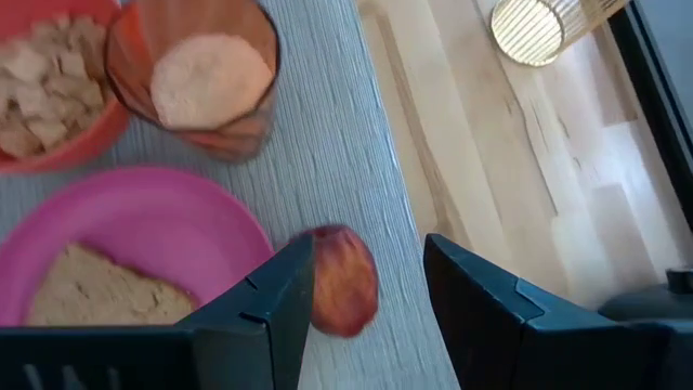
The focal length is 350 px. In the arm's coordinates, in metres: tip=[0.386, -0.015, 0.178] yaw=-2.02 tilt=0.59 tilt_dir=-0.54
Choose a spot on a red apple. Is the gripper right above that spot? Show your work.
Red apple: at (345, 278)
Where the gripper would land: (347, 269)
Error right in the picture: about -0.001 m
Error up in the picture: about -0.006 m
Picture right, in the arm's axes = (cos(yaw), sin(yaw)) = (cos(-2.02), sin(-2.02)) = (-0.434, -0.901)
Picture up, in the arm's axes = (-sin(yaw), cos(yaw)) = (0.901, -0.434)
Move = error right * picture right + error up * picture up = -0.001 * (-0.434, -0.901) + (-0.006) * (0.901, -0.434) = (-0.005, 0.004) m
Goal = tip + move = (0.386, -0.015) + (-0.005, 0.004) = (0.381, -0.011) m
Length of the move = sqrt((-0.005)^2 + 0.004^2) = 0.006 m
Lined up (within 0.02 m)? 0.006 < 0.02, so yes
